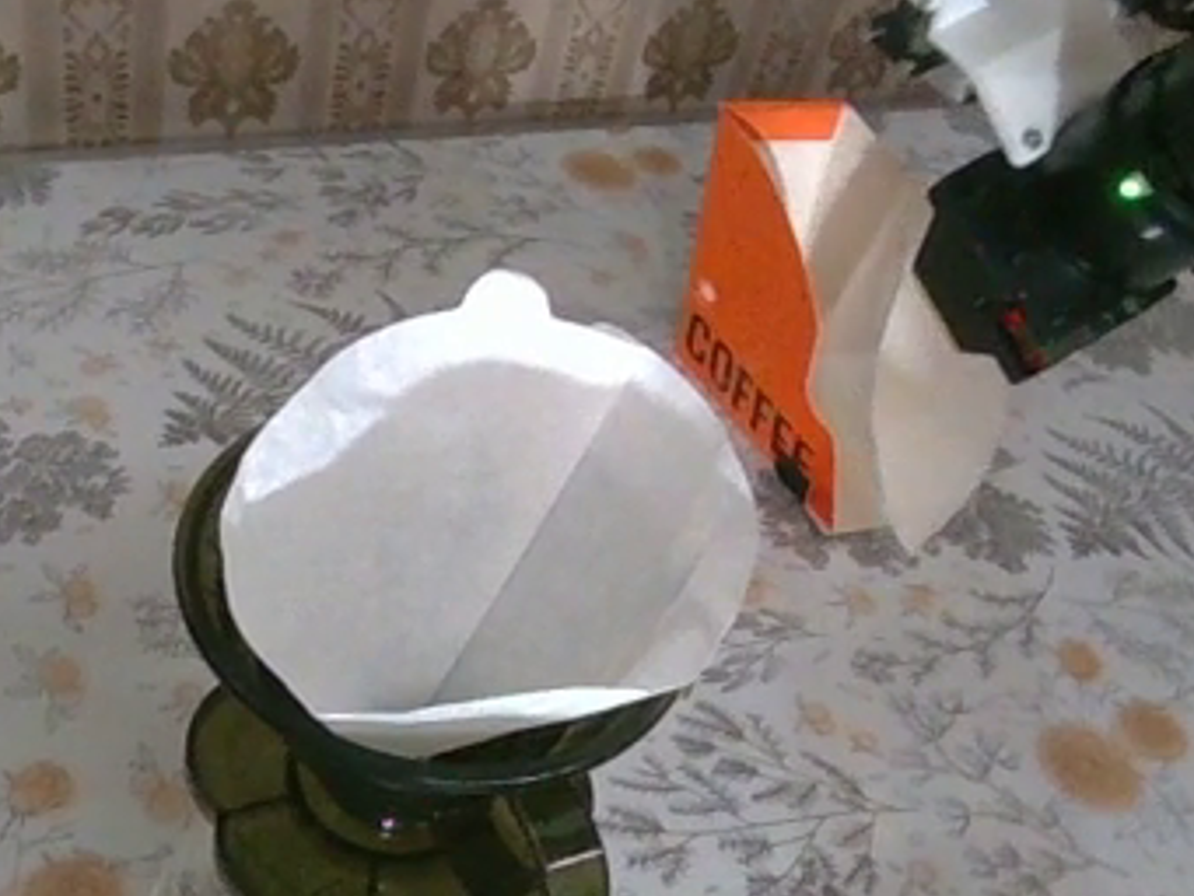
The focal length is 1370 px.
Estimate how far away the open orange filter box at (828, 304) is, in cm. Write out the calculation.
Real size ≈ 16.9 cm
Edges: (711, 167), (979, 481)
Apparent size = √((979 − 711)² + (481 − 167)²) = 413 px
Depth = focal length × real size ÷ apparent size = 1370 × 16.9 ÷ 413 = 56.1 cm
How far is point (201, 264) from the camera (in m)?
0.613
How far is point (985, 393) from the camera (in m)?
0.542
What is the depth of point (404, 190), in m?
0.688
